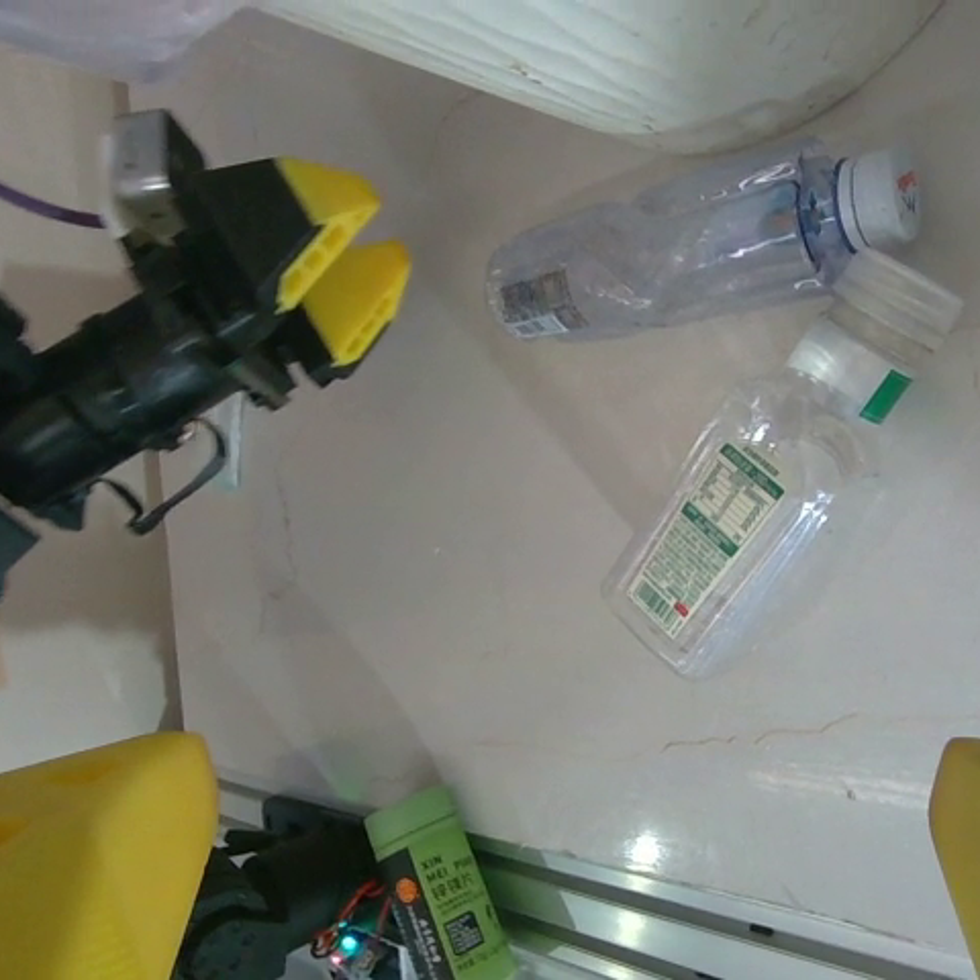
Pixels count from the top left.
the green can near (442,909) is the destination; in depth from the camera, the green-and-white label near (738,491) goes farther
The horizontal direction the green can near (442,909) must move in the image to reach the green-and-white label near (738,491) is right.
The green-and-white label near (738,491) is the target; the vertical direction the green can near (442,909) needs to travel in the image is up.
